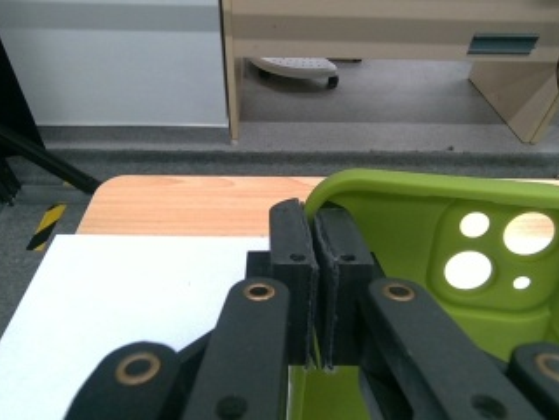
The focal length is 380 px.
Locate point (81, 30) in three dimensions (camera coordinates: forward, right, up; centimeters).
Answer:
(114.3, -61.3, 55.4)

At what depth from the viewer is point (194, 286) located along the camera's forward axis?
0.858 feet

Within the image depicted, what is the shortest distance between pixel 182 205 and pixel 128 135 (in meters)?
1.231

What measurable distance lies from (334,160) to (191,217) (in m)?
1.145

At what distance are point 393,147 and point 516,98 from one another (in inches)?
22.80

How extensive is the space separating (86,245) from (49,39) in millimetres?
1188

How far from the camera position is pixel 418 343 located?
0.057 metres

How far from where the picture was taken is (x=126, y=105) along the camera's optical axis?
1337mm

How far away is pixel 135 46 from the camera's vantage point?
118.4 cm

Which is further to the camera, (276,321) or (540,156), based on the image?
(540,156)

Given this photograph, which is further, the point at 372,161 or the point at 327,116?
the point at 327,116

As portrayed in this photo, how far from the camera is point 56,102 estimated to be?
131.5 centimetres

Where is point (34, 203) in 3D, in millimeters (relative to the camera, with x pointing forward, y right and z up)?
(1204, -801, 20)

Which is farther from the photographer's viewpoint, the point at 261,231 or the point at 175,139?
the point at 175,139

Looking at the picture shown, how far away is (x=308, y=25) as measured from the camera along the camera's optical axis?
120.0 centimetres

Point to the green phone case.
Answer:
[456, 254]

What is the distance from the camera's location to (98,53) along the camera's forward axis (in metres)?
1.194

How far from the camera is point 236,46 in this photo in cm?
123.7
